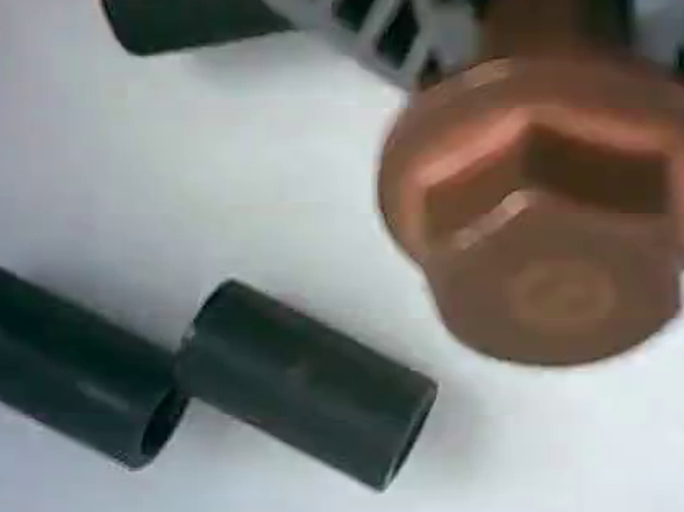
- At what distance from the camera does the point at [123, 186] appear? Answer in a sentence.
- The depth of the point at [123, 186] is 226 millimetres.
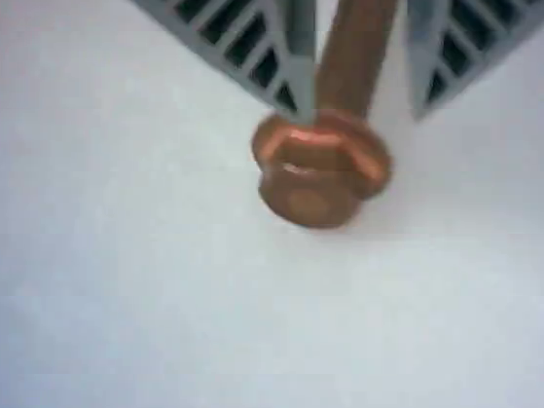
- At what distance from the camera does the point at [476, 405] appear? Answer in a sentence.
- The depth of the point at [476, 405] is 223 millimetres.
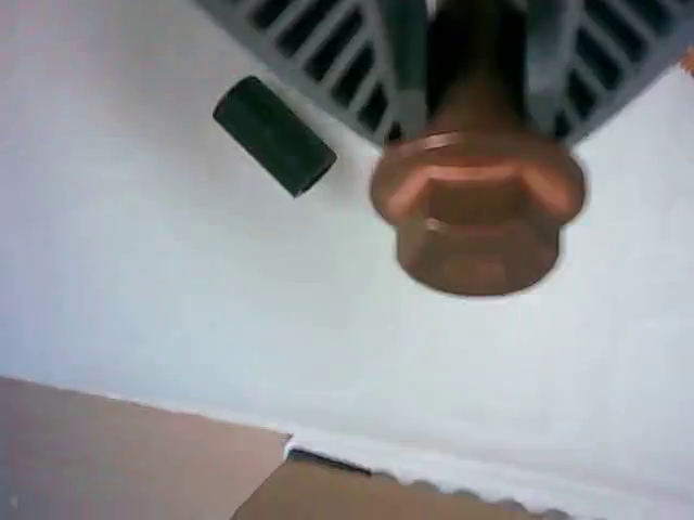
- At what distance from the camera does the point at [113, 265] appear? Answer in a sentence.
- The depth of the point at [113, 265] is 263 millimetres.
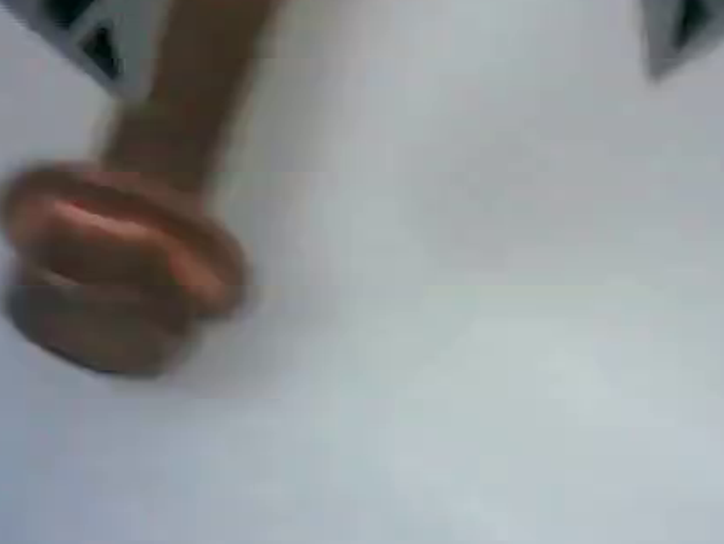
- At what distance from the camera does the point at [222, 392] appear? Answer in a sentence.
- The depth of the point at [222, 392] is 194 millimetres.
